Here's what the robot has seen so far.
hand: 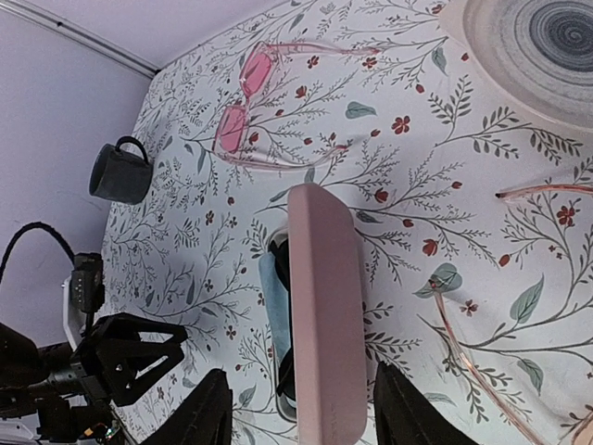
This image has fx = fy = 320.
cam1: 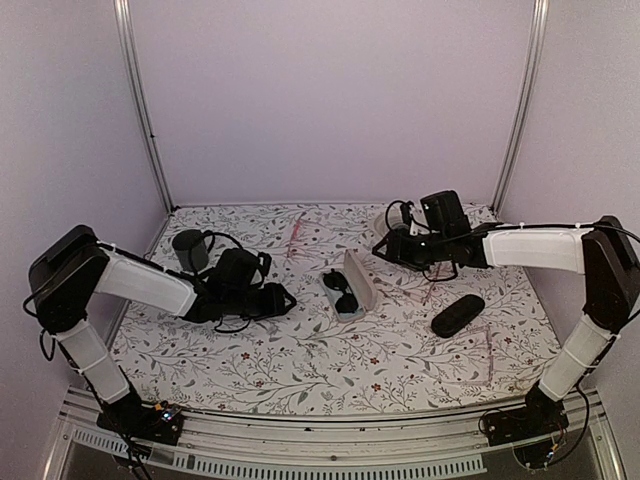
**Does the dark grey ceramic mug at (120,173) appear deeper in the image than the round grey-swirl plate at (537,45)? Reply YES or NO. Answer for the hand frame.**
YES.

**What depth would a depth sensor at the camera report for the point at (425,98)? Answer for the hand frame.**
Looks like 22.6 cm.

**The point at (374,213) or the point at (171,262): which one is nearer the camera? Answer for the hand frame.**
I'd say the point at (374,213).

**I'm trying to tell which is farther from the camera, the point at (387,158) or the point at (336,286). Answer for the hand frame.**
The point at (387,158), it's more distant.

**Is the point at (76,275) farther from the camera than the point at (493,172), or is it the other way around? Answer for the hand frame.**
Looks like the point at (76,275).

